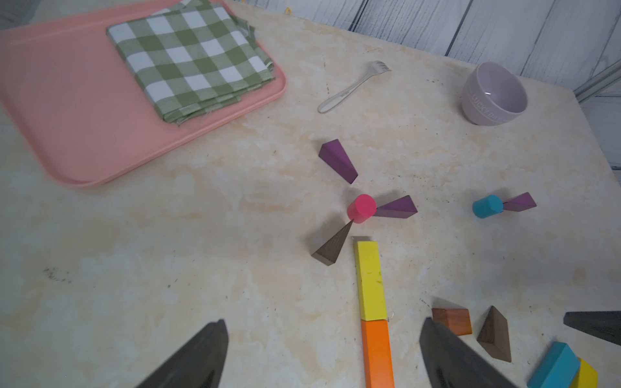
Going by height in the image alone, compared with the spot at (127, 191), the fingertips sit lower.
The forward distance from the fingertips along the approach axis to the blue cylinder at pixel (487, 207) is 9.4in.
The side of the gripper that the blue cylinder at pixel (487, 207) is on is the right.
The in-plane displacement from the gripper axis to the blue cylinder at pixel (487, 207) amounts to 10.4in to the right and 2.6in down.
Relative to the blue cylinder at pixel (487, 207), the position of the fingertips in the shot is lower.
